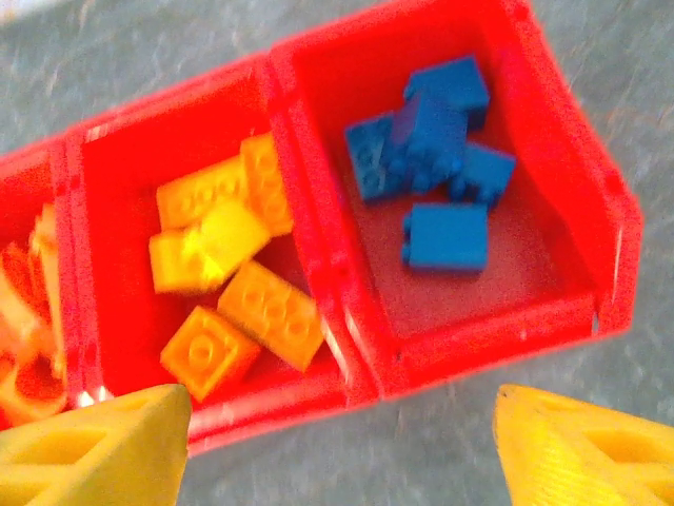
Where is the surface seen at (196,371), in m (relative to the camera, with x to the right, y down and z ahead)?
(-0.074, 0.063, 0.211)

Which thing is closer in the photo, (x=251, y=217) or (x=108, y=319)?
(x=108, y=319)

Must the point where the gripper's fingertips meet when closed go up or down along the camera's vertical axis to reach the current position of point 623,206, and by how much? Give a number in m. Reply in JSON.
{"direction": "up", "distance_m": 0.052}

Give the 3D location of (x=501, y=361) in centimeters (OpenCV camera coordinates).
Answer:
(7.6, 5.3, 19.4)

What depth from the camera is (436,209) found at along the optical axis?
0.704ft

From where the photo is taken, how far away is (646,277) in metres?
0.219

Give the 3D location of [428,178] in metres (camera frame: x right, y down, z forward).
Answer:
(0.046, -0.037, 0.218)

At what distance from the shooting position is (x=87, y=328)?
18.9 centimetres

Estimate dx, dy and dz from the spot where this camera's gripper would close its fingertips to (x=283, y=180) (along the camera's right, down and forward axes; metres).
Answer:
(-0.027, -0.067, 0.095)

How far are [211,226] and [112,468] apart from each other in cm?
17.0

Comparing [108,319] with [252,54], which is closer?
[108,319]

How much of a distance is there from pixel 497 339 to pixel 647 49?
20.9 cm

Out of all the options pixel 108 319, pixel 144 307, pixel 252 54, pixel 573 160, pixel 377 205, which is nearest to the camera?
pixel 573 160

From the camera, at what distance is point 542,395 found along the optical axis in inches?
3.28

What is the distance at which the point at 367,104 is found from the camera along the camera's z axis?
25.0 cm

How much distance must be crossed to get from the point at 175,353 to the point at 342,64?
17.3 centimetres

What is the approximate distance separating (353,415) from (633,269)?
15.6 cm

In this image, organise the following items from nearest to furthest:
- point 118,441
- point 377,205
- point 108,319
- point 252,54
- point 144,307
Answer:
point 118,441, point 108,319, point 144,307, point 377,205, point 252,54

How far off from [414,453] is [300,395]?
0.247 ft

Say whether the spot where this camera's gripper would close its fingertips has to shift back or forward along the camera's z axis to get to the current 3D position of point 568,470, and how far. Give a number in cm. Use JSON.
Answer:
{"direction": "back", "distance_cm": 2.9}

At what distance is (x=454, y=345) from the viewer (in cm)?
18.6

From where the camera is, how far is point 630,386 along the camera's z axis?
0.208 meters

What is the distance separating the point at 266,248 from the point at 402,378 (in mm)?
122

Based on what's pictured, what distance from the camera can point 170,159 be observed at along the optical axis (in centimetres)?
24.4

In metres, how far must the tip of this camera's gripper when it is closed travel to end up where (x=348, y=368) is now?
0.090

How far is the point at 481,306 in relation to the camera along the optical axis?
9.07 inches

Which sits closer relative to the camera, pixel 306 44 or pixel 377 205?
pixel 306 44
